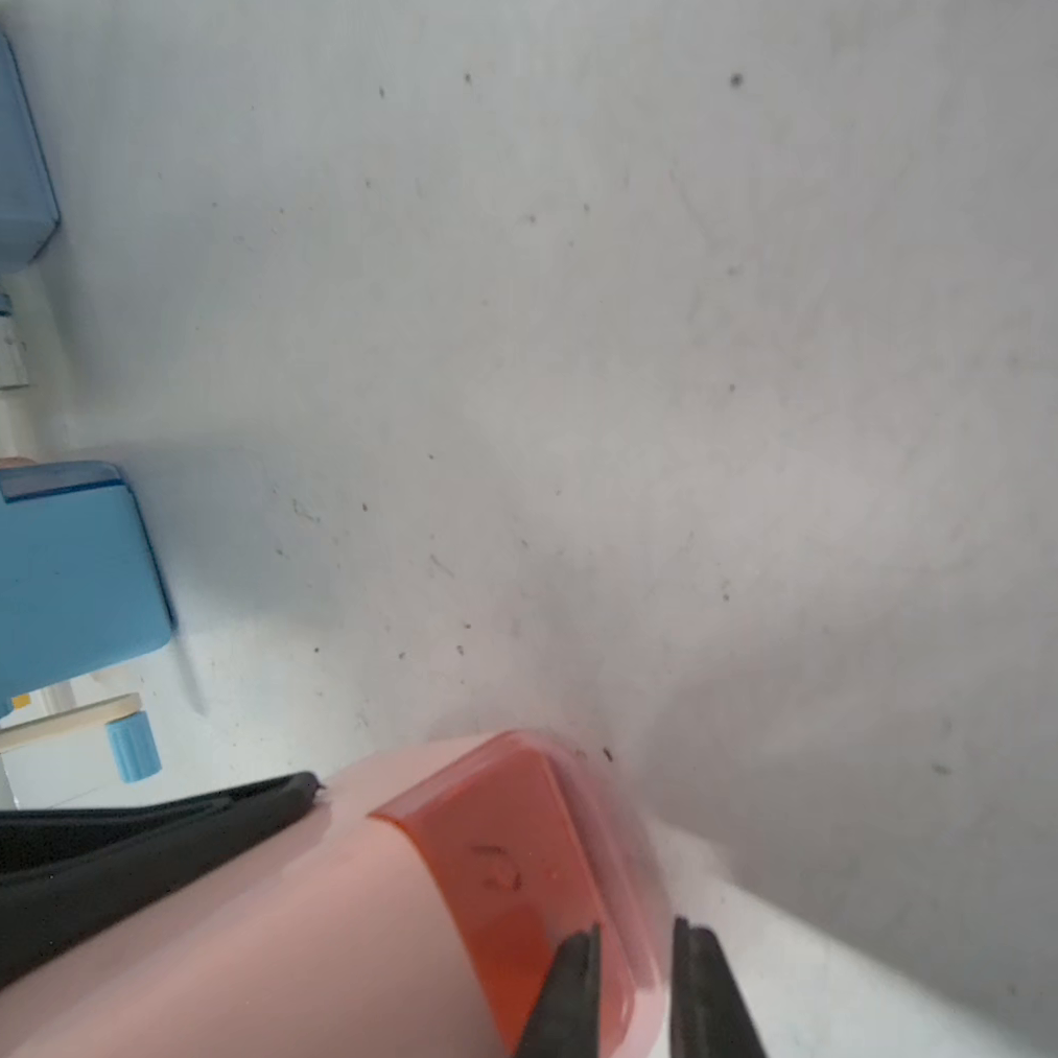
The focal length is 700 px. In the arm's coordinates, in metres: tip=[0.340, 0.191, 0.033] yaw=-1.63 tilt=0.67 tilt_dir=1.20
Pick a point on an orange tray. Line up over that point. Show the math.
Orange tray: pixel (519, 867)
Going straight down, the gripper lands at: (716, 887)
Offset right in the picture: about -0.023 m
Offset up in the picture: about 0.005 m
Picture right, in the arm's axes = (cos(yaw), sin(yaw)) = (cos(-1.63), sin(-1.63)) = (-0.059, -0.998)
Picture up, in the arm's axes = (-sin(yaw), cos(yaw)) = (0.998, -0.059)
Move = offset right * picture right + offset up * picture up = -0.023 * (-0.059, -0.998) + 0.005 * (0.998, -0.059) = (0.006, 0.023) m
Target = tip + move = (0.340, 0.191) + (0.006, 0.023) = (0.346, 0.214) m
Distance to move = sqrt(0.006^2 + 0.023^2) = 0.024 m
Lined up before the move (within 0.02 m)? 0.024 >= 0.02, so no
